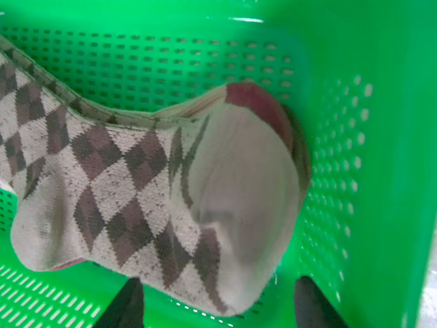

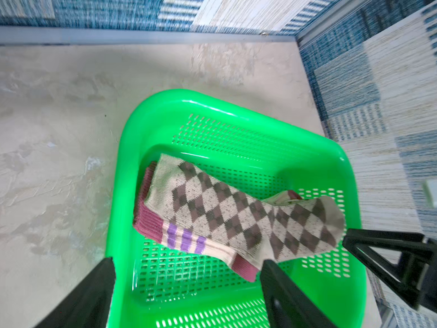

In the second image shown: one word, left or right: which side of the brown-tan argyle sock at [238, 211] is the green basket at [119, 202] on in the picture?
Left.
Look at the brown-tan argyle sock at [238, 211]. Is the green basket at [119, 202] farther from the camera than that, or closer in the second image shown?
Closer.
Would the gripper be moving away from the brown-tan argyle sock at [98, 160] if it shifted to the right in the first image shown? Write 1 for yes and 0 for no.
1
